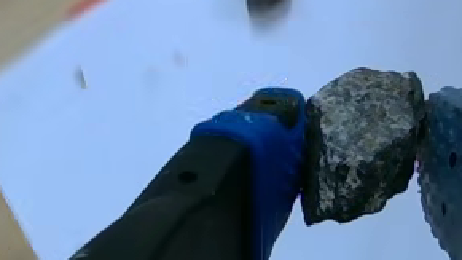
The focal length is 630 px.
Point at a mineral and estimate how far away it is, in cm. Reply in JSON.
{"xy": [360, 141], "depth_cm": 13.2}
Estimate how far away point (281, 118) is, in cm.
12.8
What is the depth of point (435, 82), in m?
0.247
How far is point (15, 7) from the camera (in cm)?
26.7
